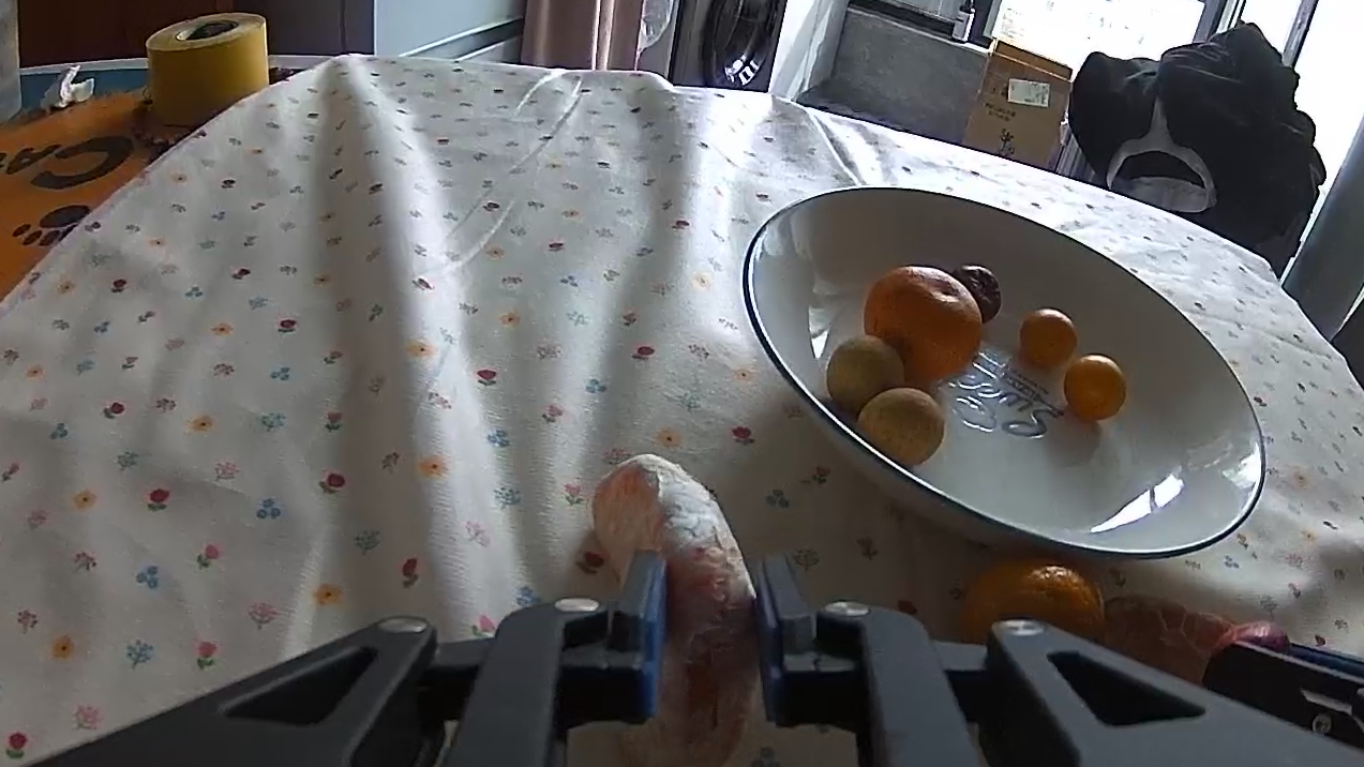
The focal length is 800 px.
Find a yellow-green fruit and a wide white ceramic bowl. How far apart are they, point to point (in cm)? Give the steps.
Yellow-green fruit: pixel (905, 424), depth ≈ 24.4 cm
Wide white ceramic bowl: pixel (1162, 478), depth ≈ 26.7 cm
Offset across the image ≈ 11.3 cm
Depth offset = 26.7 − 24.4 = 2.3 cm
Distance = √(offset across the image² + depth offset²) = √(11.3² + 2.3²) = 11.5 cm
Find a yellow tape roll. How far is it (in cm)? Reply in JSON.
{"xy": [209, 61], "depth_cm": 37.3}
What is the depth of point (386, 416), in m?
0.23
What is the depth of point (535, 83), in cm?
48.5
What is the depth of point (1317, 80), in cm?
133.0
